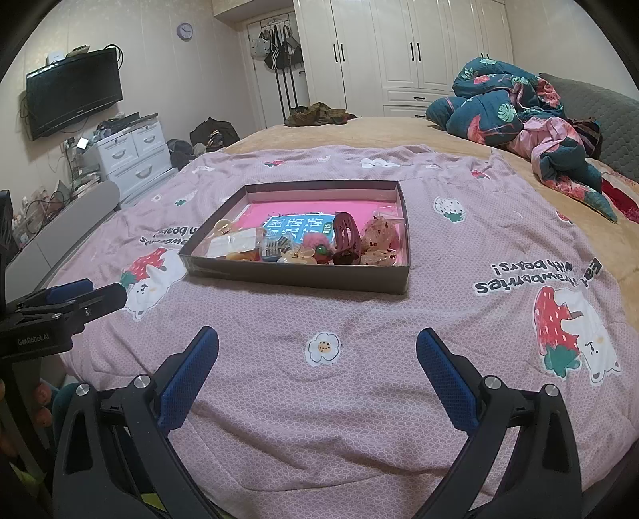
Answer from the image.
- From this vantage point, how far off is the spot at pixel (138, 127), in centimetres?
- 110.1 cm
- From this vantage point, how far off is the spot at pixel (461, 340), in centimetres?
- 19.2 cm
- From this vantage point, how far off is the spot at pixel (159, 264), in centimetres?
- 35.6 cm
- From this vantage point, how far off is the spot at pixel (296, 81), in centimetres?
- 265.5 cm
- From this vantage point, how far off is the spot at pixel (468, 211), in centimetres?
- 34.9 cm
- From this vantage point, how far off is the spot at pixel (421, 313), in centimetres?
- 22.7 cm
